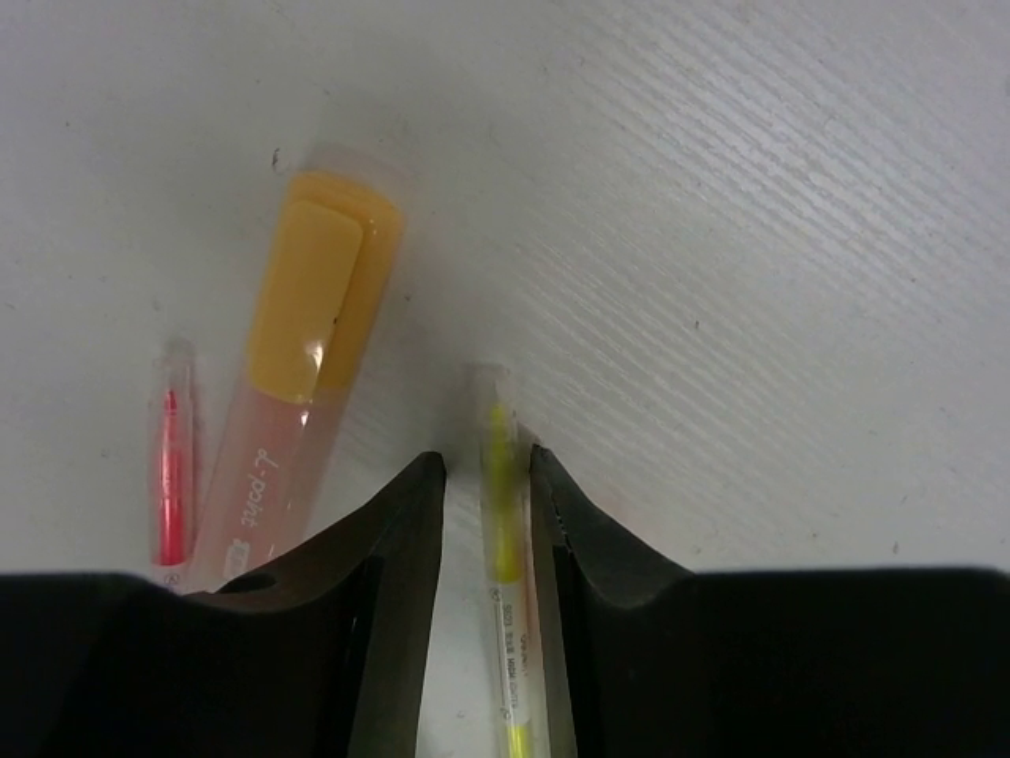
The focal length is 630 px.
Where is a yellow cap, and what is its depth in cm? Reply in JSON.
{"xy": [338, 229], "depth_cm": 12.1}
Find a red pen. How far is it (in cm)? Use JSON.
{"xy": [174, 512], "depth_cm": 15.5}
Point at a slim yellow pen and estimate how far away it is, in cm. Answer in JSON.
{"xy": [502, 520], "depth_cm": 15.5}
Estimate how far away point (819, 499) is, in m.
0.154
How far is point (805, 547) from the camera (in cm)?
15.9
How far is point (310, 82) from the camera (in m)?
0.123
